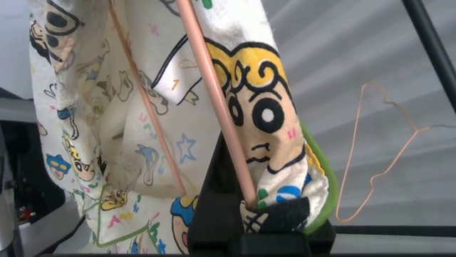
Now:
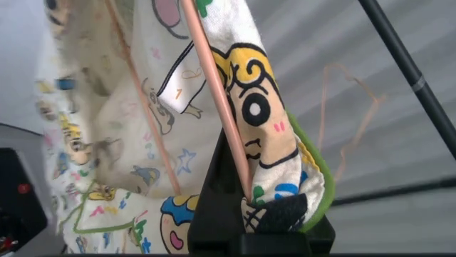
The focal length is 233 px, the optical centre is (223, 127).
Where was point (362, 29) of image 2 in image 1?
[410, 50]
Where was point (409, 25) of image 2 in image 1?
out of view
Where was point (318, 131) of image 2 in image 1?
[345, 151]
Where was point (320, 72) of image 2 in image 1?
[355, 90]
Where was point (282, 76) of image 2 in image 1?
[314, 89]
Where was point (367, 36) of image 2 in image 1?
[414, 58]
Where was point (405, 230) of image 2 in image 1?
out of view
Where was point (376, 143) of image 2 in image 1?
[408, 173]
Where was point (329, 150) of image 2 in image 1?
[354, 173]
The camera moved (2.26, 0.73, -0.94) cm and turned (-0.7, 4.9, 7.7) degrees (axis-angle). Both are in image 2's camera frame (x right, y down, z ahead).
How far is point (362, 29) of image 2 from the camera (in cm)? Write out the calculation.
Match in image 1: (410, 50)
Lens distortion: small
Without the rotation = (410, 50) rotated by (0.7, -4.9, -7.7) degrees = (369, 30)
Disparity in x = 369 − 362 = 7 px, too small to triangulate
Depth ≈ 92.1 cm
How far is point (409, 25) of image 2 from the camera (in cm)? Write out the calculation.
Match in image 1: out of view, so can't triangulate
Depth ≈ 82.6 cm
